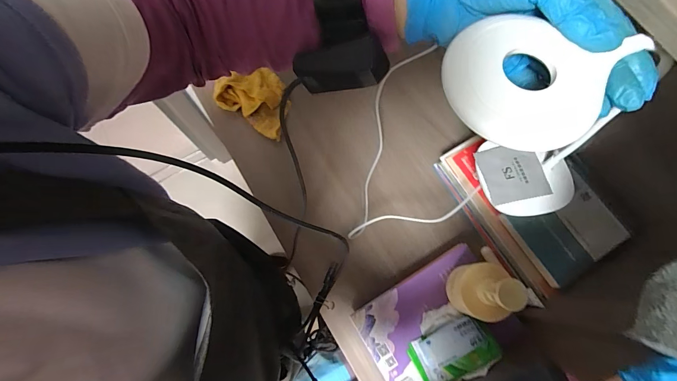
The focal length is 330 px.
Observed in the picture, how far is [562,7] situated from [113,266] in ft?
1.062

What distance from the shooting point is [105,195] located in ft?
0.792

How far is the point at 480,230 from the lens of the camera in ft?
1.999

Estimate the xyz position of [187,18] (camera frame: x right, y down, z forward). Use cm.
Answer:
(-11.9, -13.6, 26.3)

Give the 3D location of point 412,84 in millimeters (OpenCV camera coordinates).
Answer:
(162, -233, 733)

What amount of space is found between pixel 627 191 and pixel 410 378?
47.4cm

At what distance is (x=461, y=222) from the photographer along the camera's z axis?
63.7 cm

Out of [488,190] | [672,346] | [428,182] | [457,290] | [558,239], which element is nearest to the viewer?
[672,346]

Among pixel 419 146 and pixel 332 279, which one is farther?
pixel 419 146

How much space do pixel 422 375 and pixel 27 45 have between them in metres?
0.572

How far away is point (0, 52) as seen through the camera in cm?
17.4

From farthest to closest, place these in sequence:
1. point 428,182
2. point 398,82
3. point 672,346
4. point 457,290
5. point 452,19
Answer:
point 398,82
point 428,182
point 457,290
point 452,19
point 672,346

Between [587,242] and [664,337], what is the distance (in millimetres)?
429

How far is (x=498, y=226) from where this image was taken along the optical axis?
22.74 inches

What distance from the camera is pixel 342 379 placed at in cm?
93.3

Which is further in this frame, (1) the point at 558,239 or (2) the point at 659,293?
(1) the point at 558,239

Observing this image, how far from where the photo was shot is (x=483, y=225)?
1.952ft

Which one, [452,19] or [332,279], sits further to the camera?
[332,279]

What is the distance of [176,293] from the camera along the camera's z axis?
271mm

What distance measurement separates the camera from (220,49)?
28.5cm

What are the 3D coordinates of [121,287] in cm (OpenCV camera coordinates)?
(-14.7, 6.5, 22.5)

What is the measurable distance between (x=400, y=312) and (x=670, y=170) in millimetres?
469

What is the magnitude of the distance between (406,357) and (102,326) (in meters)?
0.447
